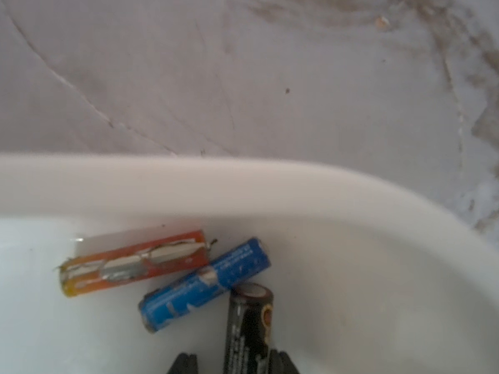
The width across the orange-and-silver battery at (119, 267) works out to 1 centimetre.
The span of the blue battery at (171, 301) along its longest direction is 4 centimetres.
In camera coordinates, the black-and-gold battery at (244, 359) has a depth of 9 centimetres.
